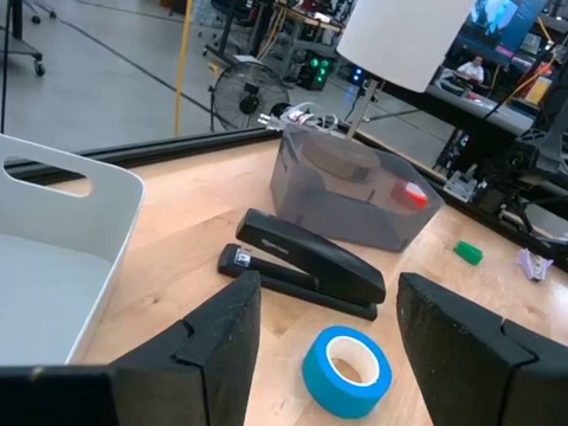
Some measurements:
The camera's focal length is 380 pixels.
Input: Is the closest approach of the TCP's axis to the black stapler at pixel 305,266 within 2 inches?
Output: No
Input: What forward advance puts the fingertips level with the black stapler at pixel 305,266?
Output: The black stapler at pixel 305,266: 20.6 centimeters.
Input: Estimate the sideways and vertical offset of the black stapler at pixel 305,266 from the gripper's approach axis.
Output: You'd move 0.2 centimeters right and 10.1 centimeters down.
